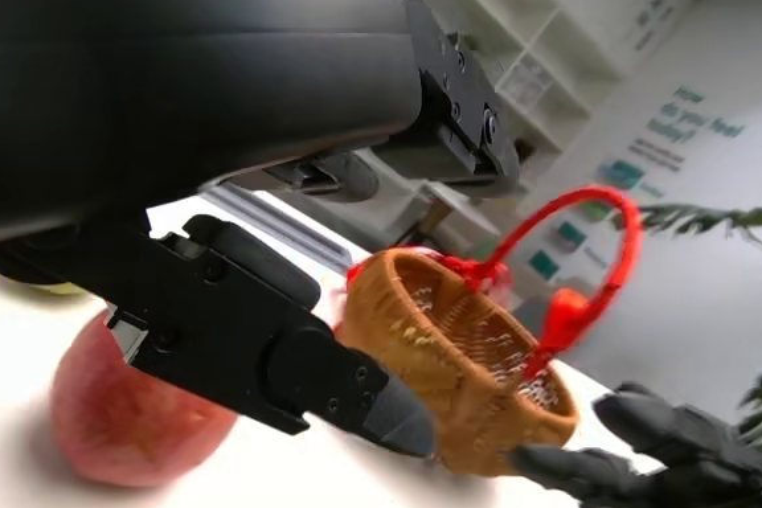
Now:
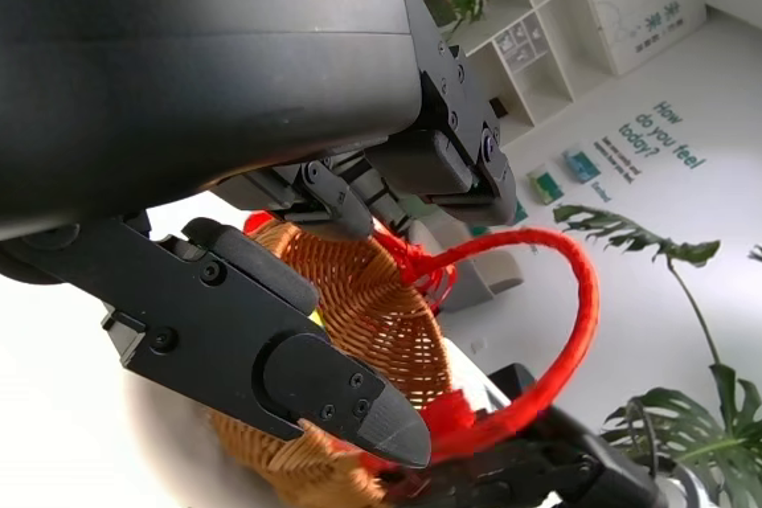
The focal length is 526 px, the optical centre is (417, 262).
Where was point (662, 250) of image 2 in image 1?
[735, 223]
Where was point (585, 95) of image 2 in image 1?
[601, 107]
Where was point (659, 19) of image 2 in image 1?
[648, 15]
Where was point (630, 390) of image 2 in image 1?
[754, 371]
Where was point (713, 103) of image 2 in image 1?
[732, 71]
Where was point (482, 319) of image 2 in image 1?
[576, 350]
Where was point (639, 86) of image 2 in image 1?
[652, 81]
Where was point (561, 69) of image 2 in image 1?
[571, 92]
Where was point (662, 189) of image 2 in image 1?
[711, 167]
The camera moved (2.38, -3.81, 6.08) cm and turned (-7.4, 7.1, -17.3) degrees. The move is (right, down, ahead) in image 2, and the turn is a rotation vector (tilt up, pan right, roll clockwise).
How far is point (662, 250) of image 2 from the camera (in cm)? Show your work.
Same point in image 1: (735, 223)
Lens distortion: small
Corrected for the turn = (735, 223) rotated by (7.4, -7.1, 17.3) degrees = (661, 242)
Disparity in y = 242 - 250 = -8 px, too small to triangulate
Depth ≈ 194.0 cm
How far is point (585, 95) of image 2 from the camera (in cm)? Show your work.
Same point in image 1: (601, 107)
Lens distortion: small
Corrected for the turn = (601, 107) rotated by (7.4, -7.1, 17.3) degrees = (584, 92)
Disparity in y = 92 - 95 = -3 px, too small to triangulate
Depth ≈ 395.7 cm
